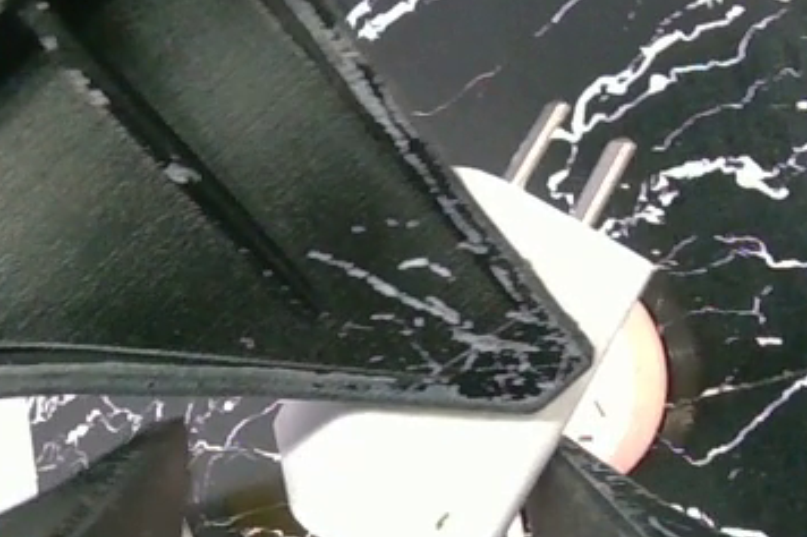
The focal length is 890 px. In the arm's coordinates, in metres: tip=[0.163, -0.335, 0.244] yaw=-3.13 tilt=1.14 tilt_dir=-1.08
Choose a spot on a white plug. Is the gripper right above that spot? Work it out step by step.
White plug: pixel (418, 490)
Where the gripper would land: (356, 453)
Gap right in the picture ≈ 0.024 m
Gap up in the picture ≈ -0.003 m
Picture right, in the arm's axes = (cos(yaw), sin(yaw)) = (cos(-3.13), sin(-3.13)) = (-1.000, -0.012)
Picture up, in the arm's axes = (-sin(yaw), cos(yaw)) = (0.012, -1.000)
Move = gap right · picture right + gap up · picture up = 0.024 · (-1.000, -0.012) + (-0.003) · (0.012, -1.000) = (-0.024, 0.003) m
Goal = tip + move = (0.163, -0.335) + (-0.024, 0.003) = (0.139, -0.332) m
Length of the move = √((-0.024)² + 0.003²) = 0.024 m
Lined up (within 0.02 m)? 0.024 ≥ 0.02, so no
